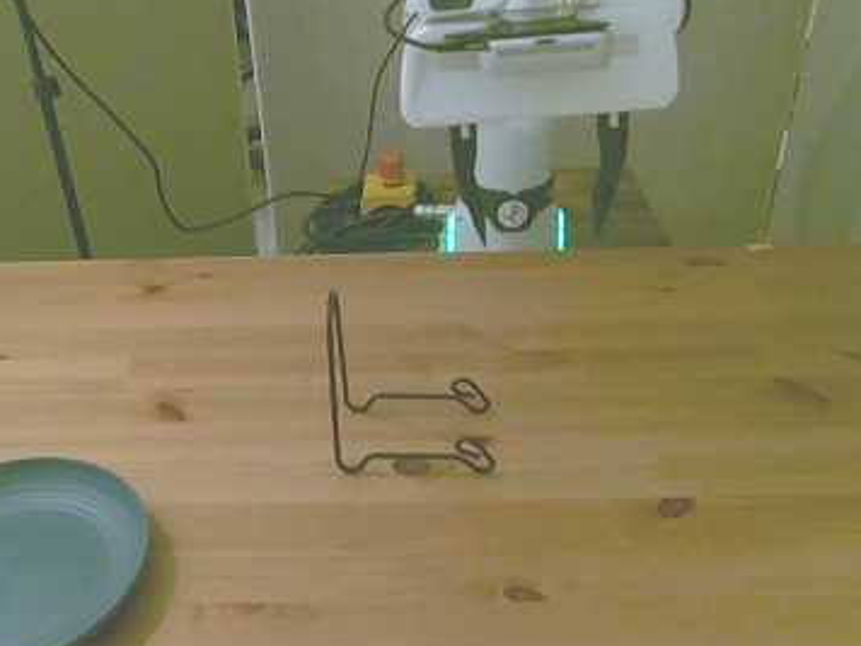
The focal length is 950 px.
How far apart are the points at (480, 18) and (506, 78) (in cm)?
4.8
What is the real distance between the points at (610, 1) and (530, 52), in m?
0.065
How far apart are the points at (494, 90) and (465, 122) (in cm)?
3.3
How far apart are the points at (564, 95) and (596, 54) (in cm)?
3.5
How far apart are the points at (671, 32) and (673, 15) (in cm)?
1.1
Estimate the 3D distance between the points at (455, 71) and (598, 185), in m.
0.140
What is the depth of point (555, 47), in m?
0.674
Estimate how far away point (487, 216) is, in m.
0.736
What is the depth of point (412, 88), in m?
0.686
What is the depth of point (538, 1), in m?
0.635
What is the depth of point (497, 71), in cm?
68.1
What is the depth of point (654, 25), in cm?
66.1
